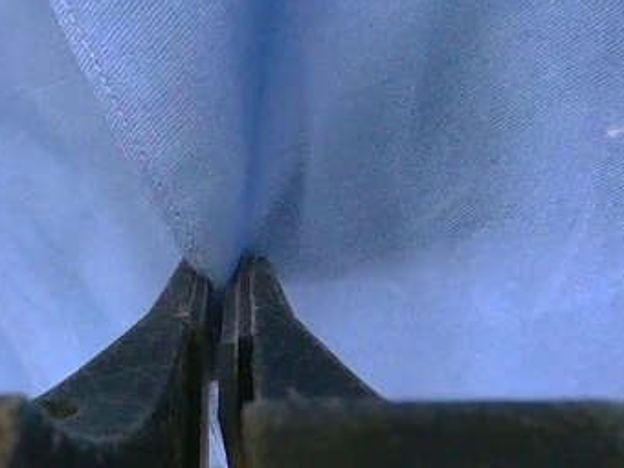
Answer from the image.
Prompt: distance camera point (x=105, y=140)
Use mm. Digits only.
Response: 164

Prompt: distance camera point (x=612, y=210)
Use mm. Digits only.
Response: 151

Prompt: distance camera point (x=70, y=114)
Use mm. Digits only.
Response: 162

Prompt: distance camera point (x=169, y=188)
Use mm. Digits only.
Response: 128

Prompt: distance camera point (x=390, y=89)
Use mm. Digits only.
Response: 141

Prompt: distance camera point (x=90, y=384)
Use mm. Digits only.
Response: 81

